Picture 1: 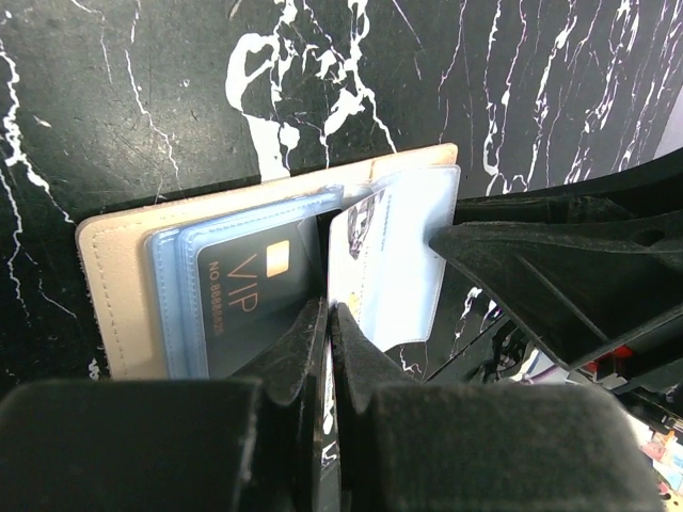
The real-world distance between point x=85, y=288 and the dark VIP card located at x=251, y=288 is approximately 5 centimetres.
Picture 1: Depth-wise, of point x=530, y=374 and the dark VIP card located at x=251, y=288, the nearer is the dark VIP card located at x=251, y=288.
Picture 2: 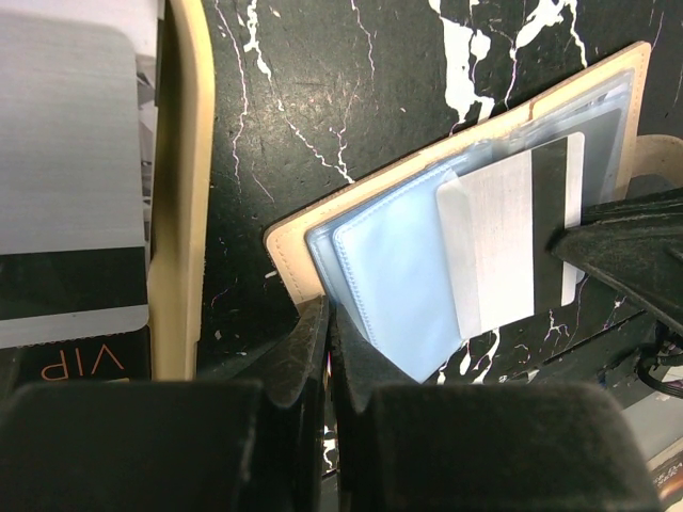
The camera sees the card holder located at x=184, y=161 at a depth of 7 centimetres.
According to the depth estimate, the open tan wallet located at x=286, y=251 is 13 centimetres from the camera.
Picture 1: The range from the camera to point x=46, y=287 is 10 centimetres.
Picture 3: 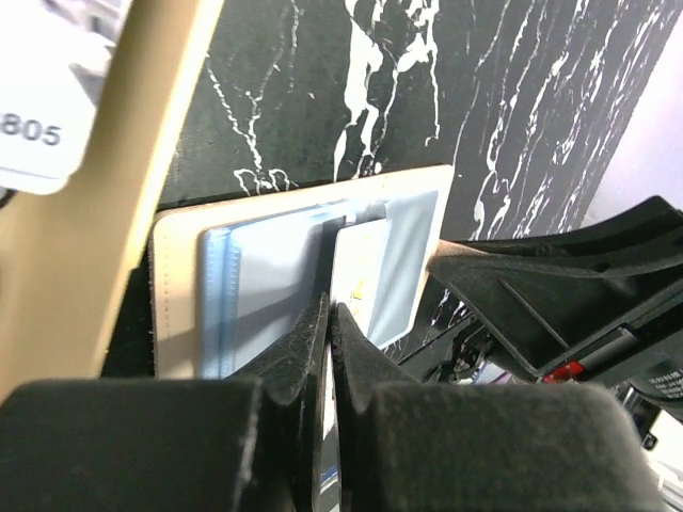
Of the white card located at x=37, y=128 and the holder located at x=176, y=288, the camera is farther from the holder.
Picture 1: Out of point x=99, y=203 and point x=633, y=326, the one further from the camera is point x=633, y=326.
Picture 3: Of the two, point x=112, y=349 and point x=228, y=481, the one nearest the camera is point x=228, y=481.
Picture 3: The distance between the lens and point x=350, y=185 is 16 centimetres.
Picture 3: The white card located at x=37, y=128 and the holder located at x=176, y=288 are 7 centimetres apart.
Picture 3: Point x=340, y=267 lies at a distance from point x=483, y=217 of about 17 centimetres.
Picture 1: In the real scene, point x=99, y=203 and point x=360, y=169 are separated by 9 centimetres, point to point.
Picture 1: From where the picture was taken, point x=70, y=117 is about 9 centimetres away.
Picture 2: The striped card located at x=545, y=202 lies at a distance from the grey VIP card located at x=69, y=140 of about 15 centimetres.
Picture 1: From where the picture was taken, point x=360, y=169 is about 16 centimetres away.
